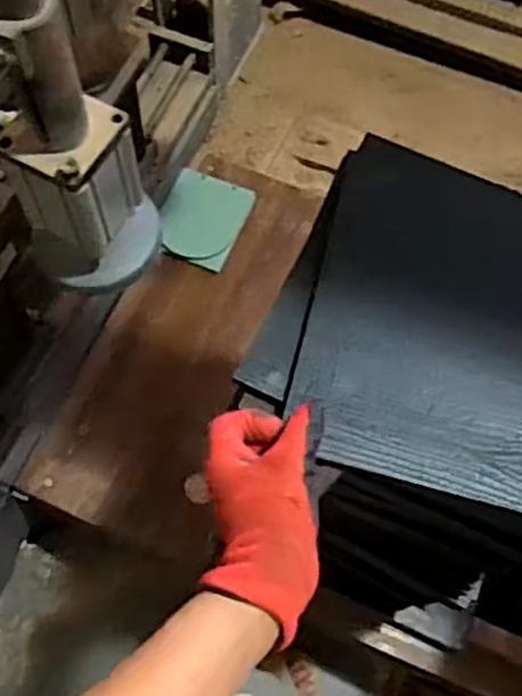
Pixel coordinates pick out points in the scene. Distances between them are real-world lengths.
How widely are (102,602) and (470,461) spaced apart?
3.536 ft

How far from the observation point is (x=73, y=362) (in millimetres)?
1221

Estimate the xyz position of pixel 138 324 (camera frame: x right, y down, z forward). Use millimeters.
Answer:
(-216, -42, 1299)

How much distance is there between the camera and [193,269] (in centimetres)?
131.3

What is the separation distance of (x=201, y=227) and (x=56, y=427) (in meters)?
0.439

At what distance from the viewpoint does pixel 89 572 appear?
142.9cm

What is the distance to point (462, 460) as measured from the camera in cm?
53.8

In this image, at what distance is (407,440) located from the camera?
542 mm

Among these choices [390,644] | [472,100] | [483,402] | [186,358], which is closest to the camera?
[483,402]

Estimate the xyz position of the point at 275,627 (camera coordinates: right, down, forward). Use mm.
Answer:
(8, 164, 444)

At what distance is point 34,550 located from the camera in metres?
1.404

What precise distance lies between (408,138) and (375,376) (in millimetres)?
1437

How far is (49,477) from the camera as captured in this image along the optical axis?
45.76 inches

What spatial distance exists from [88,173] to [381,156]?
1.007ft

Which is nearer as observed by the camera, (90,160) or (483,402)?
(90,160)

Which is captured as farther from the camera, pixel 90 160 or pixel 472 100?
pixel 472 100

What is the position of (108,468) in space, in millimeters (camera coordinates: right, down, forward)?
(-244, 193, 1190)

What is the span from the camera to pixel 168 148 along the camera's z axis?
1251 mm

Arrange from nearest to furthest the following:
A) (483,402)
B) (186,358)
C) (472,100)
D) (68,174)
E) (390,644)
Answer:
(68,174), (483,402), (390,644), (186,358), (472,100)

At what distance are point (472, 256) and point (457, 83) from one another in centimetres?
146.5

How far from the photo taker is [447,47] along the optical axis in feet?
6.367

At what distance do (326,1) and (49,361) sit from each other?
4.359 feet
